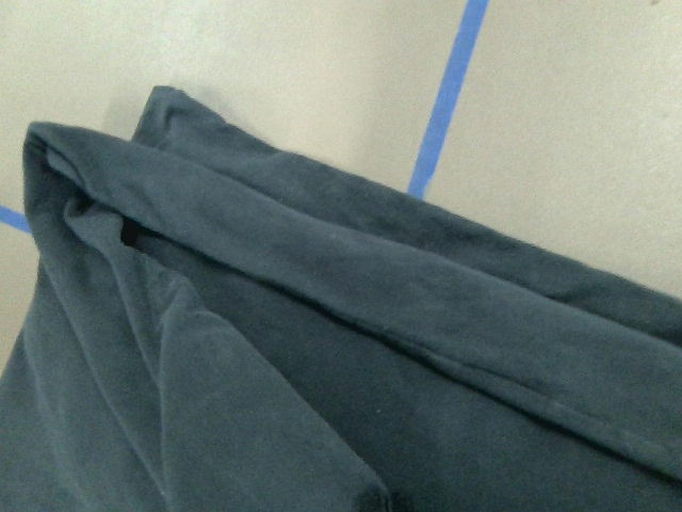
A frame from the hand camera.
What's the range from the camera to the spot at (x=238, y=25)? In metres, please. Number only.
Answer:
0.274
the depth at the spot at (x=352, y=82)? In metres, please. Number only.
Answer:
0.248
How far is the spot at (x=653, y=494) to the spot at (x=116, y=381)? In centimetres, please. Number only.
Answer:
22.0
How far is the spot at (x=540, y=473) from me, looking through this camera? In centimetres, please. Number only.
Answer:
18.8
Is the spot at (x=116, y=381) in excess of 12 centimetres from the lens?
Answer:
yes
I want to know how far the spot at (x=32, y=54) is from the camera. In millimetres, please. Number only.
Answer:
320
